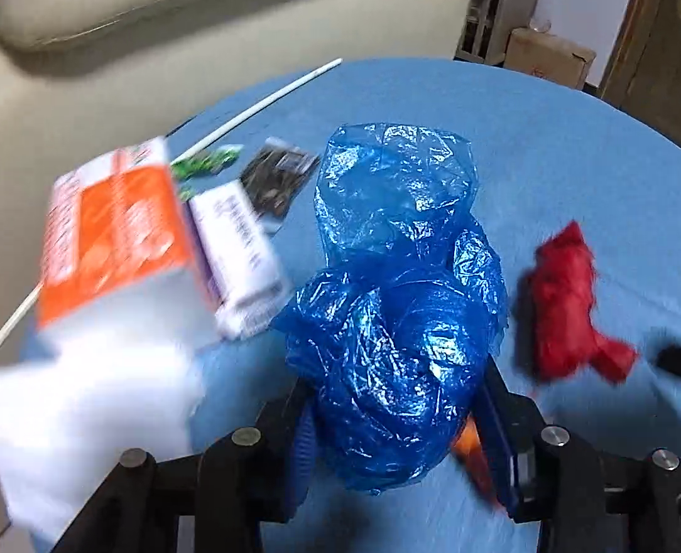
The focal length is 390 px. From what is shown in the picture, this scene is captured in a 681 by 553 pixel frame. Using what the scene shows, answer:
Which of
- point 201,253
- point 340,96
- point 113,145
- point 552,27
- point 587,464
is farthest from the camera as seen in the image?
point 552,27

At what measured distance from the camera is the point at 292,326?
9.9 centimetres

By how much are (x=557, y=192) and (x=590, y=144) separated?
5.84 inches

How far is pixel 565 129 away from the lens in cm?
39.6

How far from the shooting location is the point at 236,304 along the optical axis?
21.2 centimetres

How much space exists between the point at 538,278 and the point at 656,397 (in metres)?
0.120

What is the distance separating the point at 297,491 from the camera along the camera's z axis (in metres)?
0.072

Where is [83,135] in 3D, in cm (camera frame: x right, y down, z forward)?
(-26.3, -13.5, 30.6)

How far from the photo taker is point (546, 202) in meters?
0.298

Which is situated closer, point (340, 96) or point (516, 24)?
point (340, 96)

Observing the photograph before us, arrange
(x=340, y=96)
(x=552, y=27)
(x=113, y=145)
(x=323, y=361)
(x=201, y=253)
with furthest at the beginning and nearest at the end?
(x=552, y=27) → (x=340, y=96) → (x=113, y=145) → (x=201, y=253) → (x=323, y=361)

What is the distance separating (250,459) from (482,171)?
12.57 inches

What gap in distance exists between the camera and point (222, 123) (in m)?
0.368

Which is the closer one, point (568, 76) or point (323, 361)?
point (323, 361)

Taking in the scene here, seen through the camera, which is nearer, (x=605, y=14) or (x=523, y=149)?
(x=523, y=149)

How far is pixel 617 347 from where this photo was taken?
19.2cm

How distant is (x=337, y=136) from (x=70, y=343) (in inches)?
6.14

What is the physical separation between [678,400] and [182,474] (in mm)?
282

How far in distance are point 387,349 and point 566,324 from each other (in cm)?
14.8

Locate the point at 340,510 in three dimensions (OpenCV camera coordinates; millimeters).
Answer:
(-4, 109, 157)

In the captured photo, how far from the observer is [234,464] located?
0.069 meters

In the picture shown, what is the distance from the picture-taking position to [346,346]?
0.092 m

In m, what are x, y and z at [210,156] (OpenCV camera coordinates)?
(-0.114, -0.101, 0.307)
